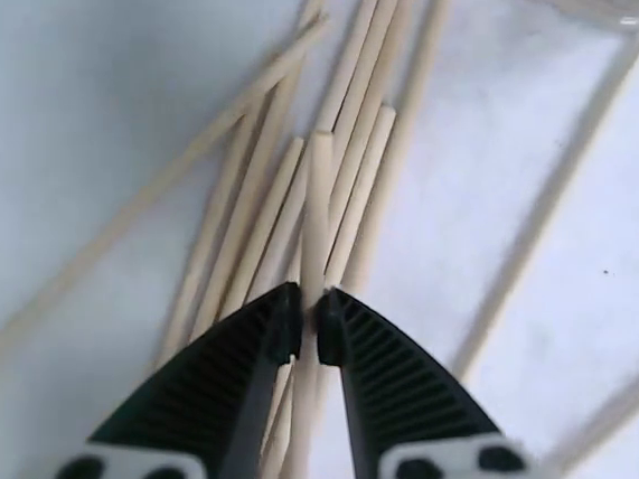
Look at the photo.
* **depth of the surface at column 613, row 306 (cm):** 15.7
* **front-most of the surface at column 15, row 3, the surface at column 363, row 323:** surface at column 363, row 323
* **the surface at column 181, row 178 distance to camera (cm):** 16.8
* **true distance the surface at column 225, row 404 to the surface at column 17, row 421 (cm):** 12.9
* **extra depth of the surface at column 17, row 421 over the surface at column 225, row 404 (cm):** 8.8
